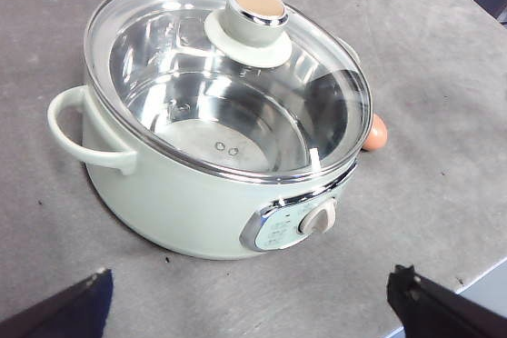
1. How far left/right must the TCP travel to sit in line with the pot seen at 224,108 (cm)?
left 3.2 centimetres
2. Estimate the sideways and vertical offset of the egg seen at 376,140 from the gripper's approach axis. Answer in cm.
right 15.8 centimetres and down 4.5 centimetres
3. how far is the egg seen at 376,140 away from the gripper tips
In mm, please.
438 millimetres
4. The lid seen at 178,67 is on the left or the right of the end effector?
left
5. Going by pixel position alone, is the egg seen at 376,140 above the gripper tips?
yes
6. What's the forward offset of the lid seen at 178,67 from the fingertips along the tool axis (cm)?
32.0 centimetres
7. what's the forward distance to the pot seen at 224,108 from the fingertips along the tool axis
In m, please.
0.355 metres
